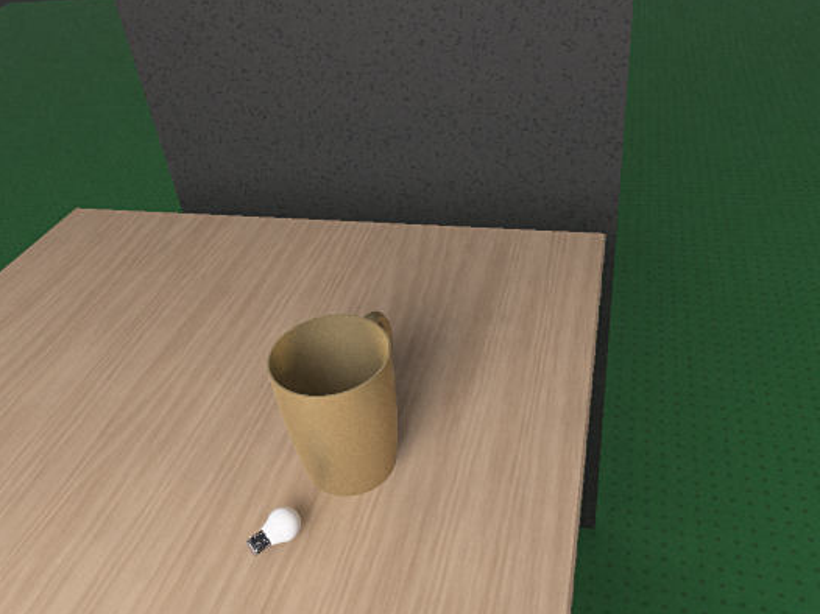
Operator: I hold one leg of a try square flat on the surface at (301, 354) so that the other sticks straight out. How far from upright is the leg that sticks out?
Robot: 88 deg.
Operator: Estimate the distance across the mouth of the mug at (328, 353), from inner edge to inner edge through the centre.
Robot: 7.6 cm.
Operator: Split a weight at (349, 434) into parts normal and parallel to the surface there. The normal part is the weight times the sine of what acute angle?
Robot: 3 deg.
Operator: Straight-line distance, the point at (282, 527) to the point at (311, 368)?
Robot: 10.8 cm.
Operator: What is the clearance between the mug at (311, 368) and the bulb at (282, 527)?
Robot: 2.6 cm.
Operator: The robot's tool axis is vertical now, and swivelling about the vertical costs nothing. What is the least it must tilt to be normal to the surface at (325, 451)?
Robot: 86 deg.
